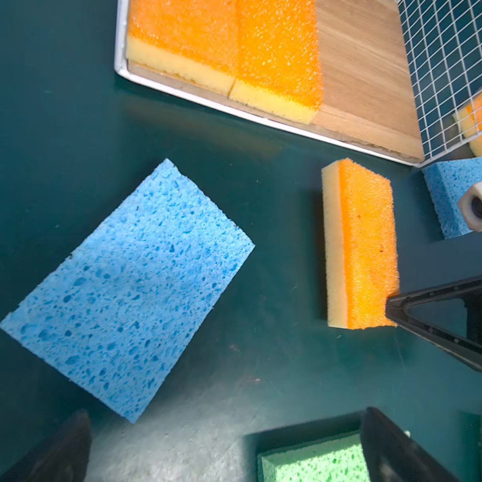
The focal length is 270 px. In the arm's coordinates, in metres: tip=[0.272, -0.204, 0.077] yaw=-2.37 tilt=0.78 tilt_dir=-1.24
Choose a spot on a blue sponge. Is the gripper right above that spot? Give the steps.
Blue sponge: pixel (128, 287)
Where the gripper would land: (174, 390)
Offset right in the picture ≈ -0.030 m
Offset up in the picture ≈ 0.052 m
Picture right, in the arm's axes = (cos(yaw), sin(yaw)) = (cos(-2.37), sin(-2.37)) = (-0.717, -0.697)
Picture up, in the arm's axes = (-sin(yaw), cos(yaw)) = (0.697, -0.717)
Move = offset right · picture right + offset up · picture up = -0.030 · (-0.717, -0.697) + 0.052 · (0.697, -0.717) = (0.058, -0.016) m
Target = tip + move = (0.272, -0.204) + (0.058, -0.016) = (0.330, -0.220) m
Distance to move = √(0.058² + (-0.016)²) = 0.060 m
Lined up (within 0.02 m)? 0.060 ≥ 0.02, so no
